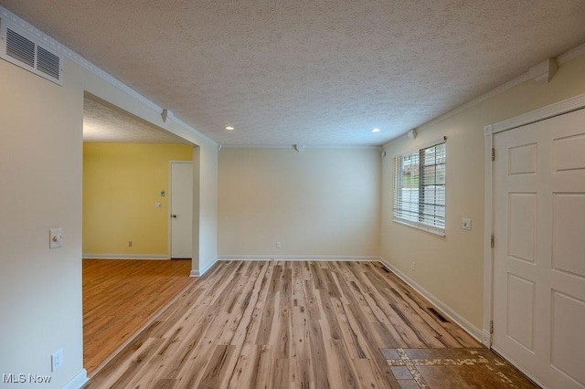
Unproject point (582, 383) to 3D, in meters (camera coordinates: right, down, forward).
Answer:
(1.93, 1.25, 1.61)

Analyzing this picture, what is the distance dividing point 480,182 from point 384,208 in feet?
8.61

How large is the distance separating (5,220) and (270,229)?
4156 millimetres

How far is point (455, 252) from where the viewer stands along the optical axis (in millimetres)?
2826

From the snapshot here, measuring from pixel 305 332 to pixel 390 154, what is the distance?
143 inches

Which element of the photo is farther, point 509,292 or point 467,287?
point 467,287

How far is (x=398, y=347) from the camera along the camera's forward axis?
7.62 ft

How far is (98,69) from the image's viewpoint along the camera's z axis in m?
1.95

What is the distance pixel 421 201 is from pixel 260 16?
3360 millimetres

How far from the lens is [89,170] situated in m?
5.31

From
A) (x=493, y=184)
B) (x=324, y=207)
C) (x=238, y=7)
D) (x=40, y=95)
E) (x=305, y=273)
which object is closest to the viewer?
(x=238, y=7)

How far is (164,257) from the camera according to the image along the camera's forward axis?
535cm

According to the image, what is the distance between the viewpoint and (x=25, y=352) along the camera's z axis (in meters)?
1.46

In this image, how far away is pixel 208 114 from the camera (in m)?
3.12

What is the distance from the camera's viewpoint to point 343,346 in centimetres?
234

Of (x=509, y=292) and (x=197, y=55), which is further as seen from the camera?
(x=509, y=292)

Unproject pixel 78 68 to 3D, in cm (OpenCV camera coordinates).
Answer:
(-160, -94, 180)

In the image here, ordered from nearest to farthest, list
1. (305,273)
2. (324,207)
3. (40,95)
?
(40,95)
(305,273)
(324,207)

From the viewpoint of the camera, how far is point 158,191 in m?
5.36

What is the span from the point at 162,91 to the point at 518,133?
3289 mm

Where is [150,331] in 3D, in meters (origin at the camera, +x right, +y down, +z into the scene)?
(-1.51, 1.46, 2.56)

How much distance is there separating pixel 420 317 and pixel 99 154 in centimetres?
669

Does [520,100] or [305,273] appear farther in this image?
[305,273]
